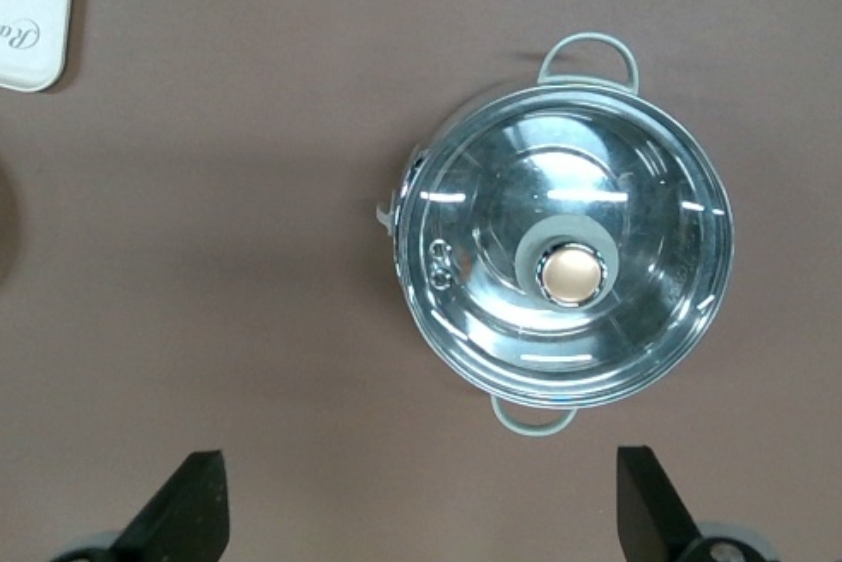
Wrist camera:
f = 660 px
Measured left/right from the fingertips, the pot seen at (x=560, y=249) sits 2.9 inches to the right.
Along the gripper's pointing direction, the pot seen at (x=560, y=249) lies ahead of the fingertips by 10.3 inches.
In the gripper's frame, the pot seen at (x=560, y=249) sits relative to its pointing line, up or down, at 0.4 inches up.
